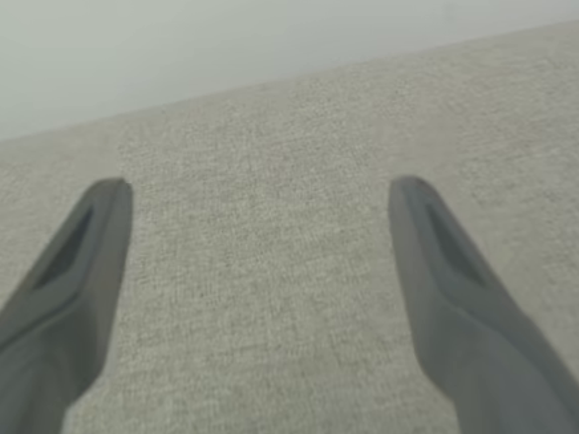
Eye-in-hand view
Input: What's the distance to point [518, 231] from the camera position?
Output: 20.0 cm
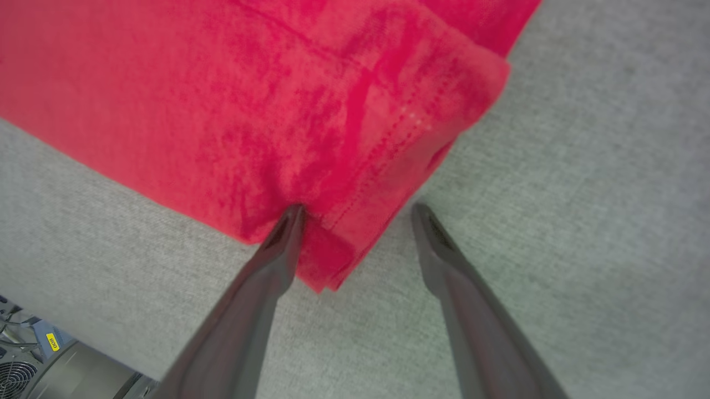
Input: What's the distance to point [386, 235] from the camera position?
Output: 9.5 cm
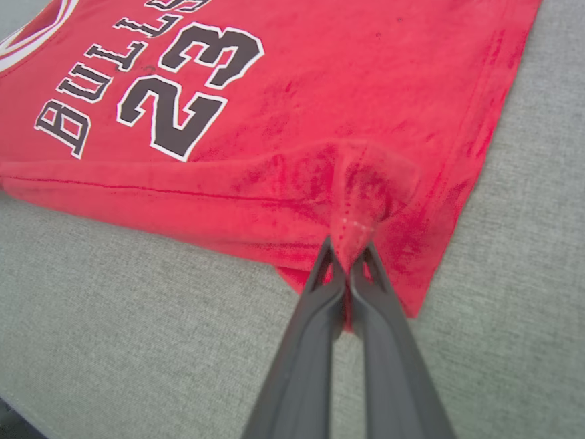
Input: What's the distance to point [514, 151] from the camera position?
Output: 13.8 cm
